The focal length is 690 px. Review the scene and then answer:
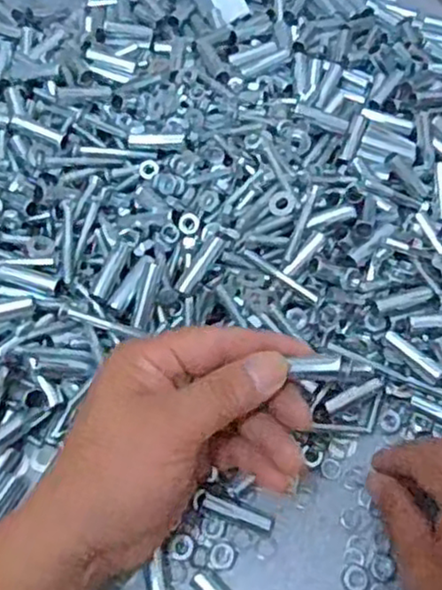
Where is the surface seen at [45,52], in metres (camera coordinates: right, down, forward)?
(-0.137, -0.189, 0.527)

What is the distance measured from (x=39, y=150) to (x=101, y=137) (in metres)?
0.04

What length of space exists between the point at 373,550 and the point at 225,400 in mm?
138

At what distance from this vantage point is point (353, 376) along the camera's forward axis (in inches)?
16.20

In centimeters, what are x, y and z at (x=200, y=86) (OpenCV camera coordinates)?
(-1.4, -14.9, 48.1)

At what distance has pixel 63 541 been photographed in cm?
30.1

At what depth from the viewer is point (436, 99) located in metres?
0.49

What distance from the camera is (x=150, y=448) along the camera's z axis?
29.3 centimetres

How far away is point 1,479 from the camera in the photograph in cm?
39.2

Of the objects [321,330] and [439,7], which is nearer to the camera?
[321,330]

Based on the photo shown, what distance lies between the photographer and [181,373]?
326 mm

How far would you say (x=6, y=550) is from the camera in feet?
1.00

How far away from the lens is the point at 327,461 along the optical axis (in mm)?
401

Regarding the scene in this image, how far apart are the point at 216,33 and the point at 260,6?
0.210 ft

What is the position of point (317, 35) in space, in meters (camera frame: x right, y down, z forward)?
(0.078, -0.208, 0.534)

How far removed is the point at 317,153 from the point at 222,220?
9.1 centimetres

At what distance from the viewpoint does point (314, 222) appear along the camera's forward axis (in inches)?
16.81

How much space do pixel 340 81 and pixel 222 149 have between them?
12.2cm

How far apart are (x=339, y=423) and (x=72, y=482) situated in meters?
0.17
